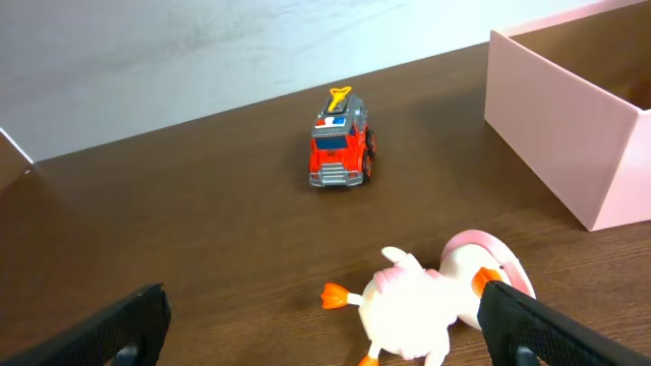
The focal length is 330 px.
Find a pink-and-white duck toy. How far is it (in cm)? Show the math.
Location: (414, 299)
Endpoints: (367, 334), (506, 247)
Span in the image = √((506 - 367)² + (334 - 247)²) = 164 px
Physical span ≈ 10.1 cm
Distance = focal length · physical span / span in the image = 330 · 10.1 / 164 = 20.3 cm
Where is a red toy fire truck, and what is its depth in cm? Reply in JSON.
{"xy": [344, 143], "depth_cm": 32.3}
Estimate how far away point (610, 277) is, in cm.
21.8
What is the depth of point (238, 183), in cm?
41.2
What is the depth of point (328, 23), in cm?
52.9
